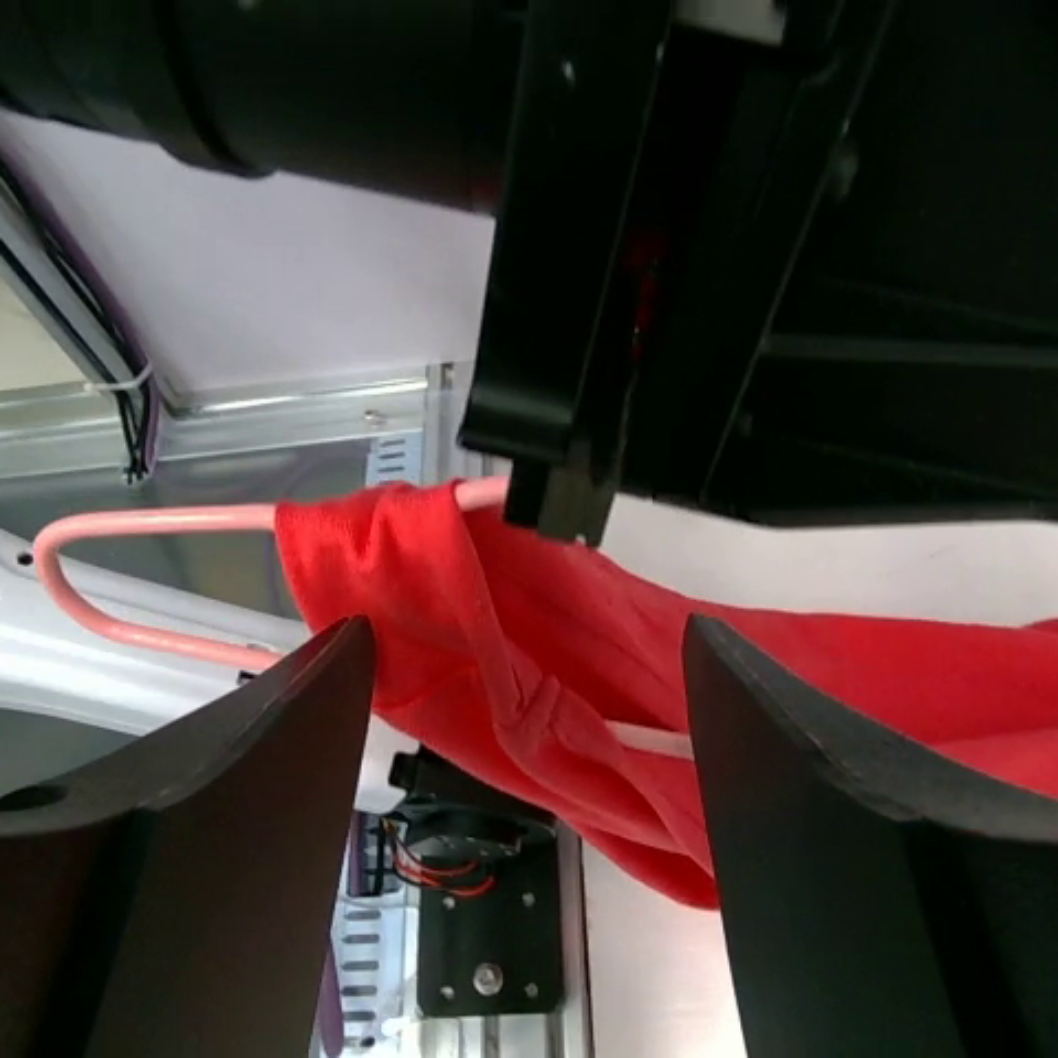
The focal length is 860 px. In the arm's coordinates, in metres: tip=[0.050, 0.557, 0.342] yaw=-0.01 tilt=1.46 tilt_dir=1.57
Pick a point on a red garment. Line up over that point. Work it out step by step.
Red garment: pixel (468, 684)
Going straight down, the gripper lands at: (611, 940)
Gap right in the image ≈ -0.011 m
Gap up in the image ≈ -0.004 m
Image right, in the arm's axes = (cos(yaw), sin(yaw)) = (cos(-0.01), sin(-0.01)) = (1.000, -0.010)
Image up, in the arm's axes = (-sin(yaw), cos(yaw)) = (0.010, 1.000)
Move = gap right × image right + gap up × image up = -0.011 × (1.000, -0.010) + (-0.004) × (0.010, 1.000) = (-0.011, -0.004) m
New position = tip + move = (0.050, 0.557) + (-0.011, -0.004) = (0.039, 0.553) m
Length of the move = √((-0.011)² + (-0.004)²) = 0.012 m
Lined up before moving (within 0.02 m)? 0.012 < 0.02, so yes
